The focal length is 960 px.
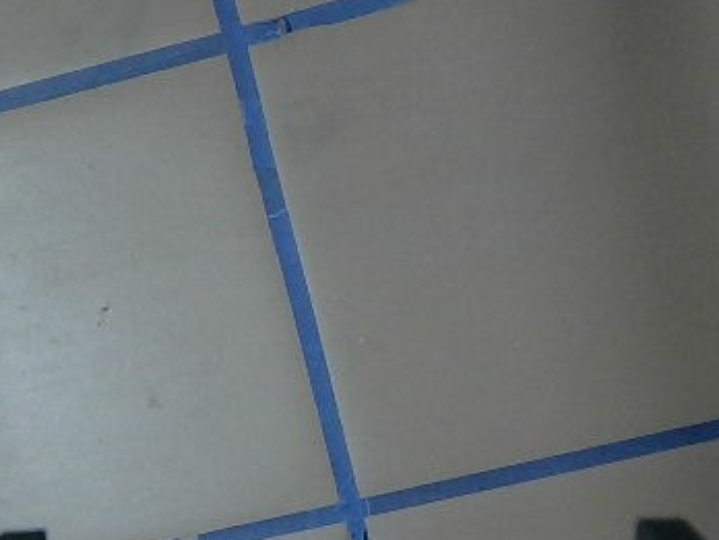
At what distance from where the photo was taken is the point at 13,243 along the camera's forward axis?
17.82 inches

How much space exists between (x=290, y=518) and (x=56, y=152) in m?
0.22

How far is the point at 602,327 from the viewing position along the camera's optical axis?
0.48 m

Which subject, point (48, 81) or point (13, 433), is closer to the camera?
point (48, 81)

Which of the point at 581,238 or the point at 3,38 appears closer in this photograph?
the point at 3,38

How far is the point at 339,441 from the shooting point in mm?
486

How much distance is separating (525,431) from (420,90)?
0.18 meters

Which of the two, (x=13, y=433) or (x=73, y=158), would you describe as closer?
(x=73, y=158)

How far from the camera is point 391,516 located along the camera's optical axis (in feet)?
1.63

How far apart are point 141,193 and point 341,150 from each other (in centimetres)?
9.8

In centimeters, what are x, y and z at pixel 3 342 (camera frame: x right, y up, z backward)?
(-17.6, -3.6, -46.4)

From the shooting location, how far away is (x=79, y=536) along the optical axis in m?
0.49

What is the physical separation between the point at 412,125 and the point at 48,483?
0.26 metres

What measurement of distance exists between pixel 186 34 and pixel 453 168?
140 mm

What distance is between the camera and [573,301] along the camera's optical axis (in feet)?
1.56

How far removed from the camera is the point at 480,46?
0.44 m

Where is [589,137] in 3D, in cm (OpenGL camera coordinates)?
(10.7, 6.2, -45.7)

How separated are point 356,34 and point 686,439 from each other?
25.6cm

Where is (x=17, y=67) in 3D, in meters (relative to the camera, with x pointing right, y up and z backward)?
(-0.160, 0.095, -0.433)

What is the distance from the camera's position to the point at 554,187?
46.2cm

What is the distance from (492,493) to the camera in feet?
1.63
